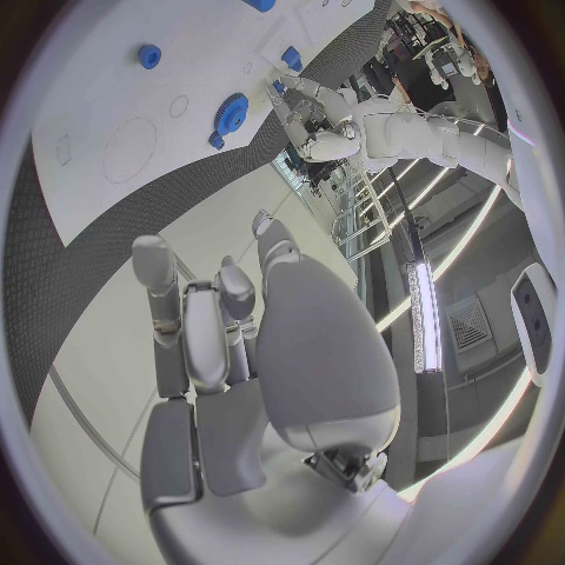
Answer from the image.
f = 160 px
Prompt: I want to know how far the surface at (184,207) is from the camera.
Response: 324 mm.

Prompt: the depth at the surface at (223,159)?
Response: 310 mm.

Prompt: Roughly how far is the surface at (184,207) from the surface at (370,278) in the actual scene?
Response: 2932 mm.

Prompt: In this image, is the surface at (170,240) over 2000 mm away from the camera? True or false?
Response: False.

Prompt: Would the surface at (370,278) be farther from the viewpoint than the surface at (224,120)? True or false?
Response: True.

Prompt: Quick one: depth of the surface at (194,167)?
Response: 240 mm.

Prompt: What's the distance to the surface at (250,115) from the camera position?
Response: 236 mm.

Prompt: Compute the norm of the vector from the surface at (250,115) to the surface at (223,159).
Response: 107 mm.

